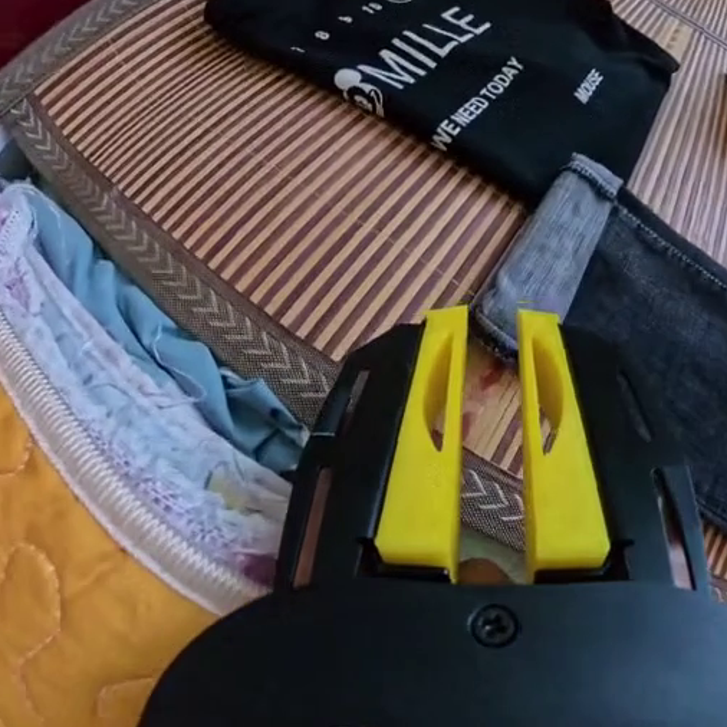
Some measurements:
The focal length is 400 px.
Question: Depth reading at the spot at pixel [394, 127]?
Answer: I'd say 11.6 inches.

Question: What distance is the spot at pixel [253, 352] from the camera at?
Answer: It's about 9.7 inches away.

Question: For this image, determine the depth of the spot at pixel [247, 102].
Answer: 11.8 inches or so.

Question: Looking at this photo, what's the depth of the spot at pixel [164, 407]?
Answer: The spot at pixel [164, 407] sits about 7.3 inches away.

